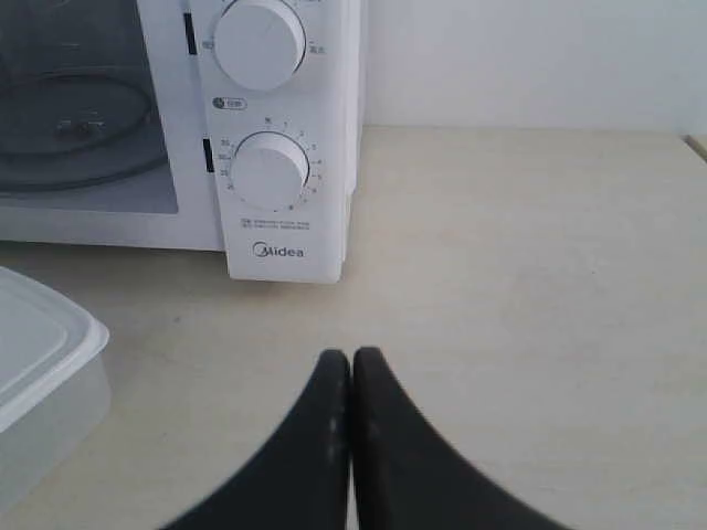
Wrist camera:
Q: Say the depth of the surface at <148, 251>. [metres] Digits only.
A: 0.458
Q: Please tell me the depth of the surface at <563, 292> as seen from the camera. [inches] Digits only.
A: 16.7
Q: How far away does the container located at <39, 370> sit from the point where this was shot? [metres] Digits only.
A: 0.272
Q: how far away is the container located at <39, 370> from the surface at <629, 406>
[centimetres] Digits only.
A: 33.1
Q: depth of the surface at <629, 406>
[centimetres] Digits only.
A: 33.3
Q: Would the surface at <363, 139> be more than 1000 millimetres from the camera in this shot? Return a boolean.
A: false
